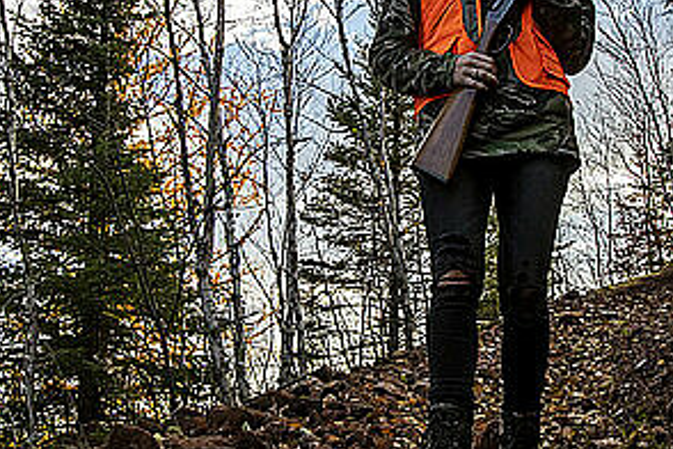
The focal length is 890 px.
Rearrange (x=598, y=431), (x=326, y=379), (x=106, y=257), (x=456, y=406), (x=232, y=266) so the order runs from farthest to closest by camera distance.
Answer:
(x=106, y=257), (x=232, y=266), (x=326, y=379), (x=598, y=431), (x=456, y=406)

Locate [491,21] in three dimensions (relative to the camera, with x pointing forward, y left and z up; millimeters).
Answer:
(3289, -571, 750)

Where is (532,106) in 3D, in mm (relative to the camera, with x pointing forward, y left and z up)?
(3234, -710, 429)

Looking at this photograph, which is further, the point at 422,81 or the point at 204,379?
the point at 204,379

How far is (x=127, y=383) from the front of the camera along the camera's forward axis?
13.2 m

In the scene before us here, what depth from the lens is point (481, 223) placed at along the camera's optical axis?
10.7 feet

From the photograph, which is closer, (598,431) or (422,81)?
(422,81)

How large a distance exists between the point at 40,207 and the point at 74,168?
3.13 feet

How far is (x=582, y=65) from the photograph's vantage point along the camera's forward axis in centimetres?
348

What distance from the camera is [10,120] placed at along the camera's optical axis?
7735 millimetres

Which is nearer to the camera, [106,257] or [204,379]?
[204,379]

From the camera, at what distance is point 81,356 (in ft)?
40.2

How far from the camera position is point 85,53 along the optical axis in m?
13.8

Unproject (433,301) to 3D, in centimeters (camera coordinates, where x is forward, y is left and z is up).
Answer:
(321, -35, -28)

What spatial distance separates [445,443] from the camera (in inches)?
119

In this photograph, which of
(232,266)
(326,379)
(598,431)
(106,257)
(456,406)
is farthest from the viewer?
(106,257)

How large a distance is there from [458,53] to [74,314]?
1053 cm

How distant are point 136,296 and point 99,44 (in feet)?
12.7

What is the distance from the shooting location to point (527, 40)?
333 cm

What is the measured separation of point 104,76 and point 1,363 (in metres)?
4.73

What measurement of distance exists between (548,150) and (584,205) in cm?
2775

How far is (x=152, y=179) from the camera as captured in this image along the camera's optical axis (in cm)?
1219

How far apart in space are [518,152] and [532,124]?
0.40 feet
